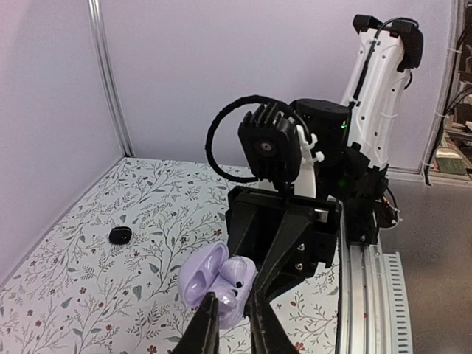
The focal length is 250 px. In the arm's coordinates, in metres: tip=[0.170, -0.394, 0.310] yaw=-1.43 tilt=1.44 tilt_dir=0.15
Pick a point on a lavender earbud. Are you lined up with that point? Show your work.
Lavender earbud: at (233, 269)
Spot straight below the gripper: below the image
Gap right in the image ≈ -0.003 m
Gap up in the image ≈ 0.038 m
Image right, in the arm's axes = (cos(yaw), sin(yaw)) = (cos(-1.43), sin(-1.43)) = (0.140, -0.990)
Image up, in the arm's axes = (-sin(yaw), cos(yaw)) = (0.990, 0.140)
Move = gap right × image right + gap up × image up = -0.003 × (0.140, -0.990) + 0.038 × (0.990, 0.140) = (0.037, 0.008) m
Target = tip + move = (0.170, -0.394) + (0.037, 0.008) = (0.207, -0.386) m
Distance to move = √(0.037² + 0.008²) = 0.038 m
Lined up (within 0.02 m)? 0.038 ≥ 0.02, so no
